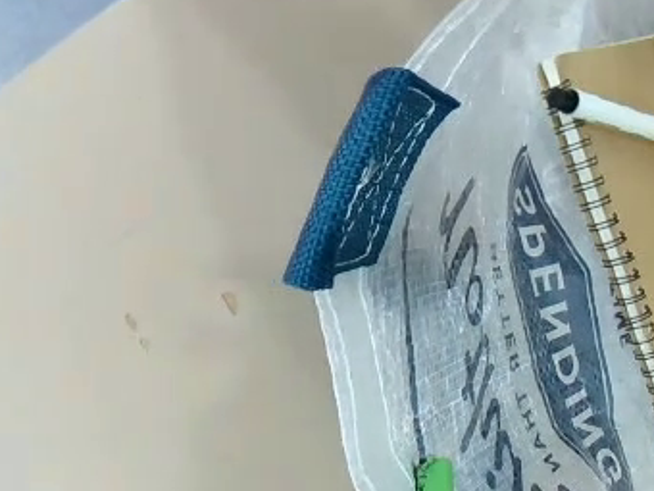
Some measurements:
how much further is the spot at pixel column 4, row 282 than the woven strap at column 368, row 183 from the cam
Measure in centimeters. Round it.
26
What is the depth value of the spot at pixel column 262, row 141? Measure in centimeters. Round it.
39
Measure the spot at pixel column 74, row 314 to the woven strap at column 368, row 183, straight line. Measure in centimeters. Round it.
30
Depth estimate for the spot at pixel column 306, row 10, please. Measure in centimeters. Round it.
39
The spot at pixel column 220, row 220 vs the spot at pixel column 16, row 16, which is nearer the lens?
spot at pixel column 220, row 220
Quick one: depth of the spot at pixel column 74, row 314? Measure in centimeters. Round it.
39
